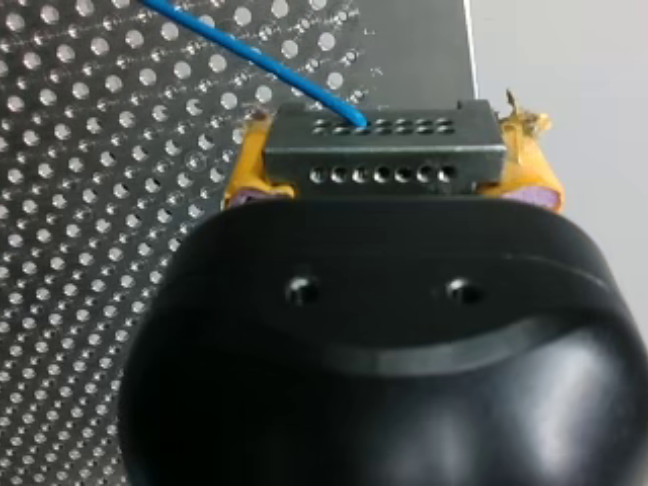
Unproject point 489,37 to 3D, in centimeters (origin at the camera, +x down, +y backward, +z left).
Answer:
(-10.8, -31.7, -8.7)

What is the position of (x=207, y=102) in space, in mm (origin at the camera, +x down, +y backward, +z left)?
(-79, -345, 65)

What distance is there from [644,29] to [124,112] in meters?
0.287

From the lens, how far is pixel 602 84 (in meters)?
0.325

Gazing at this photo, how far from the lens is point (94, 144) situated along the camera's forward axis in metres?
0.365

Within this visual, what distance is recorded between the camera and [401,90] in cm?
33.0

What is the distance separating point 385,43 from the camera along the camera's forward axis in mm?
320

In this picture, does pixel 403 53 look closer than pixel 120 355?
Yes

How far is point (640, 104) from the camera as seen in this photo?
0.328 m

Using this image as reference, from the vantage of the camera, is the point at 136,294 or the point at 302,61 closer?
the point at 302,61

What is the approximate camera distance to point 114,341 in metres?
0.432

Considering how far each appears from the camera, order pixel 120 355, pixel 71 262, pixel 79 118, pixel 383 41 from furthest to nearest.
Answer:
pixel 120 355 > pixel 71 262 > pixel 79 118 > pixel 383 41

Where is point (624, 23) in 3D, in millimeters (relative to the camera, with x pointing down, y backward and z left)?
(-115, -310, -157)

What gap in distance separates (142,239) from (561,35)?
0.273m

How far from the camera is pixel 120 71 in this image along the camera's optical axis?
34.2 centimetres

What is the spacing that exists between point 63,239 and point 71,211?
2.2 centimetres

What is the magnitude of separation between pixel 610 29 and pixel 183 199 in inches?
10.17

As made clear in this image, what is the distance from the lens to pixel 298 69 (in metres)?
0.332

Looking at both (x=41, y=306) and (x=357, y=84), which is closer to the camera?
(x=357, y=84)

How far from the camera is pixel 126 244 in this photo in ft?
1.292

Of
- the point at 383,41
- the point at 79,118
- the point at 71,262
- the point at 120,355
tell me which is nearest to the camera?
the point at 383,41

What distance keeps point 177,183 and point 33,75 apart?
95 millimetres

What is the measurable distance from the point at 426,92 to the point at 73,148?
8.14 inches
